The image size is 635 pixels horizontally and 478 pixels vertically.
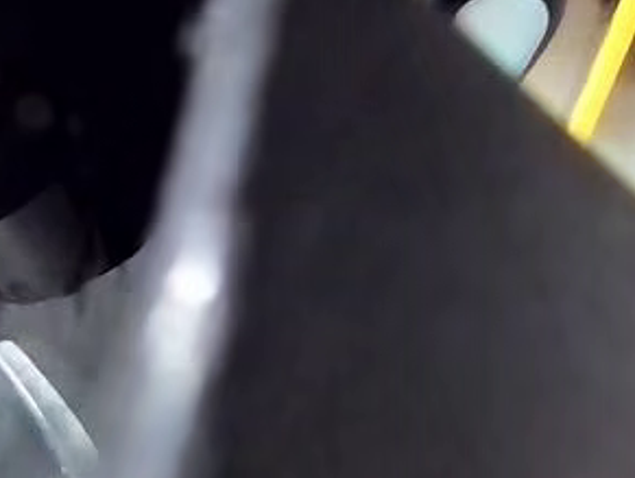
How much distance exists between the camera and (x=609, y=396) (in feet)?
0.24

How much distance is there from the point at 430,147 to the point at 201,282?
23mm

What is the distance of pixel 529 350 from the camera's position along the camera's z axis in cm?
7.2

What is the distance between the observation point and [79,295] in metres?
0.06

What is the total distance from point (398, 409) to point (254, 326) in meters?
0.03

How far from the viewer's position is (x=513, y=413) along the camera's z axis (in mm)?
69

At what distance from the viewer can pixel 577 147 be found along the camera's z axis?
0.07m

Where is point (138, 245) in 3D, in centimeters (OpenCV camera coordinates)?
(-1.6, 0.1, 5.8)

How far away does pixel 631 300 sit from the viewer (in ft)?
0.25

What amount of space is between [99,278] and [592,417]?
0.05m

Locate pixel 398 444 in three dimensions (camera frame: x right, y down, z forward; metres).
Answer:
(0.008, 0.020, 0.067)

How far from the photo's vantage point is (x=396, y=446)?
6.7cm

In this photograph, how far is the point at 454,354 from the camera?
0.07 meters

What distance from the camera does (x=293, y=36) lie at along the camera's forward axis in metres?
0.06

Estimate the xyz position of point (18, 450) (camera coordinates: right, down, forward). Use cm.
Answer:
(-2.9, 2.0, 6.1)

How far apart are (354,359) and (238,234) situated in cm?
1.4
